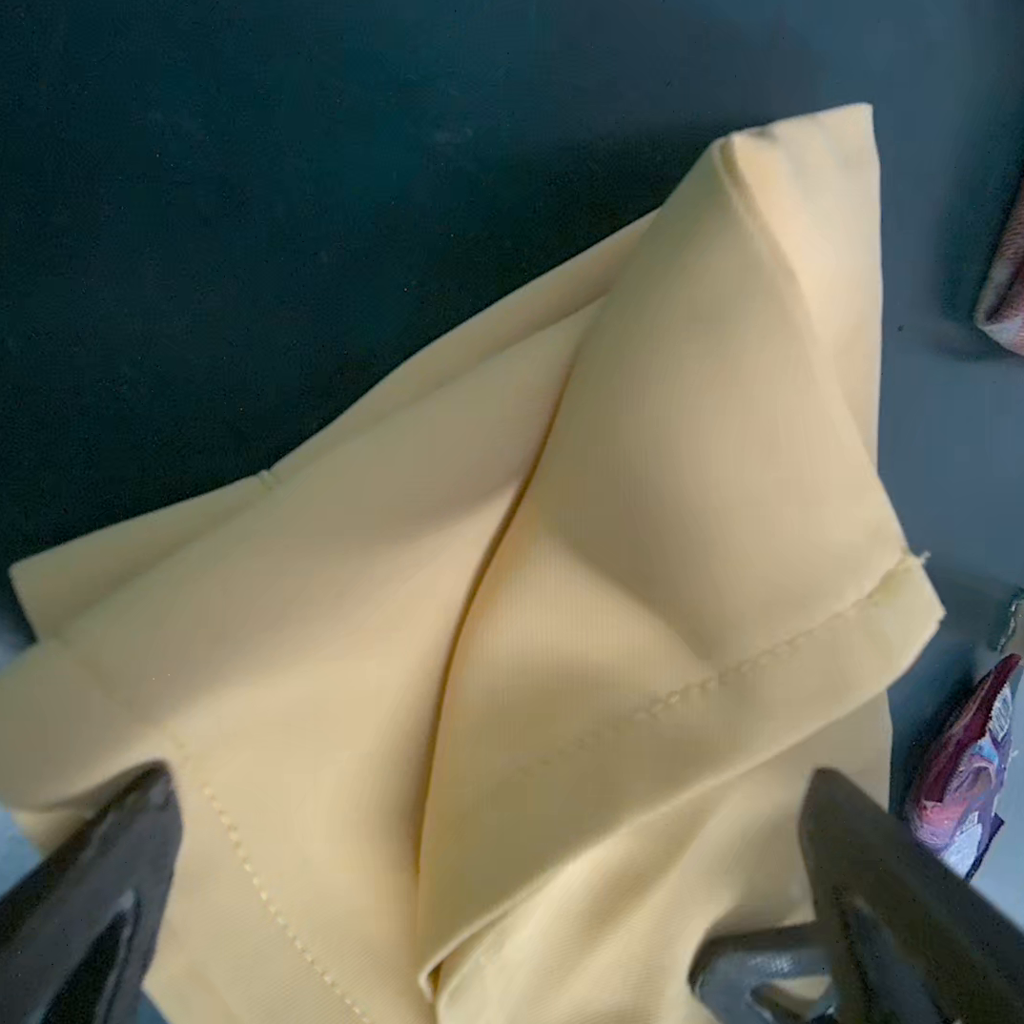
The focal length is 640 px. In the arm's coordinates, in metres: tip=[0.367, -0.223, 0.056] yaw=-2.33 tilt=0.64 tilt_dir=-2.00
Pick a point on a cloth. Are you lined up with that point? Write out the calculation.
Cloth: pixel (493, 662)
Going straight down, the gripper lands at: (391, 714)
Gap right in the picture ≈ 0.019 m
Gap up in the picture ≈ 0.007 m
Picture right, in the arm's axes = (cos(yaw), sin(yaw)) = (cos(-2.33), sin(-2.33)) = (-0.688, -0.725)
Picture up, in the arm's axes = (-sin(yaw), cos(yaw)) = (0.725, -0.688)
Move = gap right × picture right + gap up × picture up = 0.019 × (-0.688, -0.725) + 0.007 × (0.725, -0.688) = (-0.008, -0.019) m
Target = tip + move = (0.367, -0.223) + (-0.008, -0.019) = (0.359, -0.242) m
Length of the move = √((-0.008)² + (-0.019)²) = 0.021 m
Lined up (within 0.02 m)? 0.021 ≥ 0.02, so no
